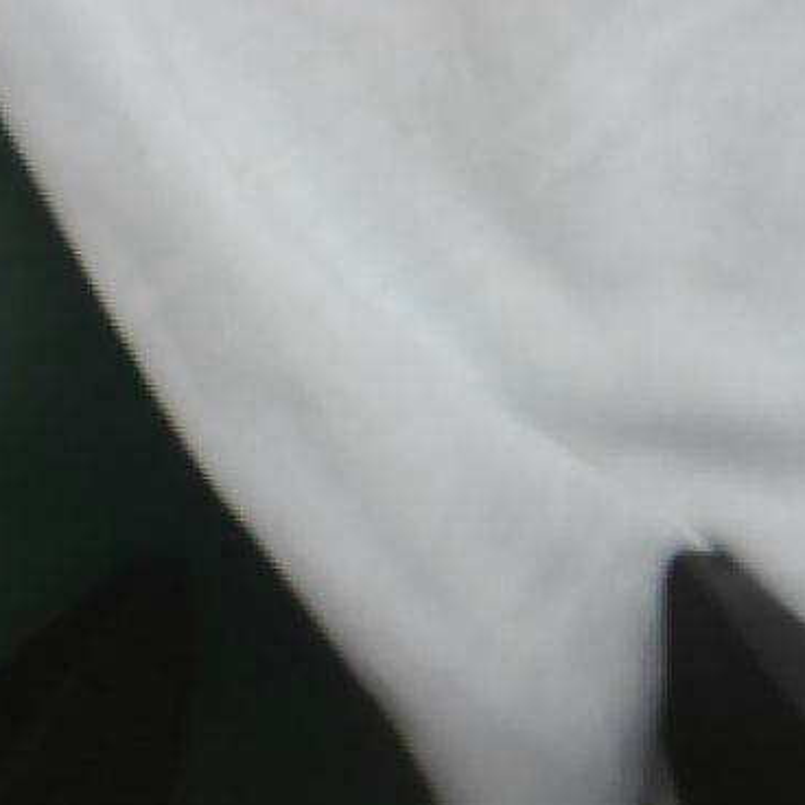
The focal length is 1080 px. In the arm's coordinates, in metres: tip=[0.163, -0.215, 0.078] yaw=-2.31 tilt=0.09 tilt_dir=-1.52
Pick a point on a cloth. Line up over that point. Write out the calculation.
Cloth: pixel (545, 230)
Spot straight below the gripper: (436, 630)
Offset right in the image ≈ 0.012 m
Offset up in the image ≈ 0.043 m
Image right, in the arm's axes = (cos(yaw), sin(yaw)) = (cos(-2.31), sin(-2.31)) = (-0.674, -0.739)
Image up, in the arm's axes = (-sin(yaw), cos(yaw)) = (0.739, -0.674)
Move = offset right · image right + offset up · image up = 0.012 · (-0.674, -0.739) + 0.043 · (0.739, -0.674) = (0.024, -0.038) m
New position = tip + move = (0.163, -0.215) + (0.024, -0.038) = (0.187, -0.253) m
Length of the move = √(0.024² + (-0.038)²) = 0.045 m
Already lined up (within 0.02 m)? 0.045 ≥ 0.02, so no
